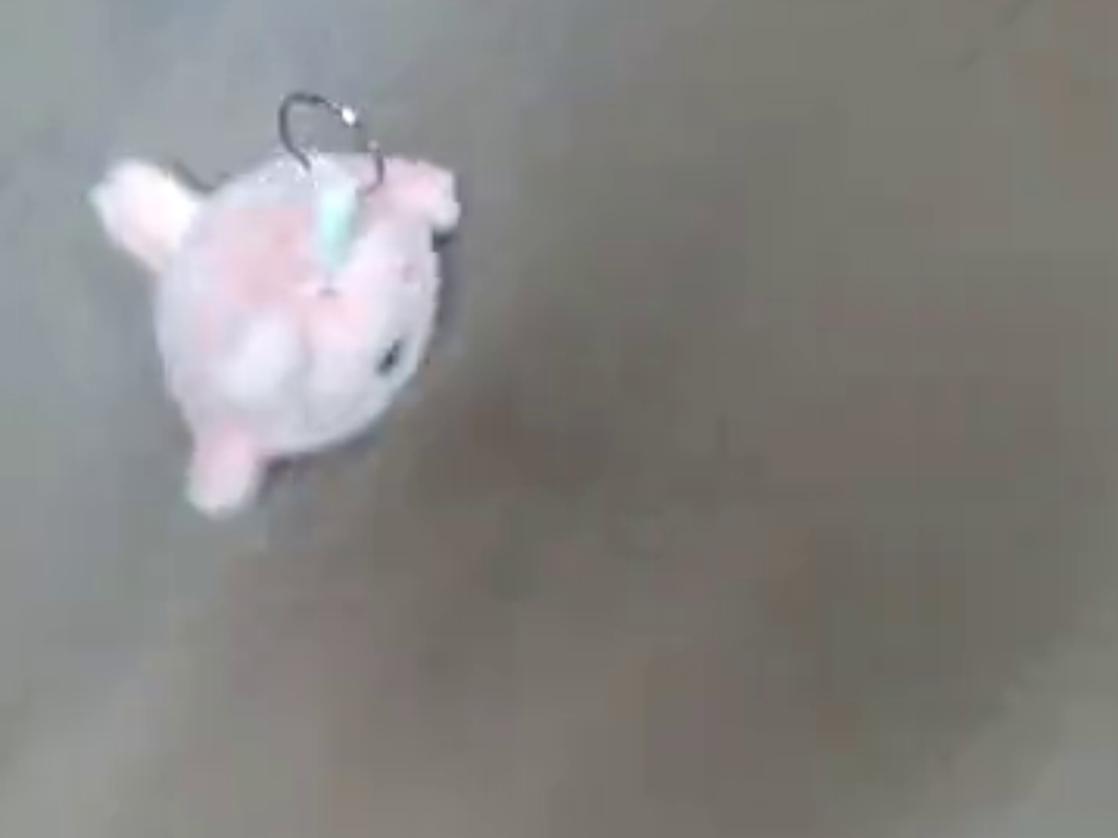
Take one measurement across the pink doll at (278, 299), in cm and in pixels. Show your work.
Actual size ≈ 7.1 cm
Edge pixels: (160, 339), (435, 248)
Size in pixels = √((435 - 160)² + (339 - 248)²) = 290 px
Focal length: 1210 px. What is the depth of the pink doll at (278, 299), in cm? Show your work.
Distance = focal length × actual size / size in pixels = 1210 × 7.1 / 290 = 29.6 cm
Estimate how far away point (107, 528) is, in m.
0.363
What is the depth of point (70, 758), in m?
0.379
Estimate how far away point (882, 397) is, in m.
0.394
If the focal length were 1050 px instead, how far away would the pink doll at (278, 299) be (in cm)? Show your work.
Distance = focal length × actual size / size in pixels = 1050 × 7.1 / 290 = 25.7 cm
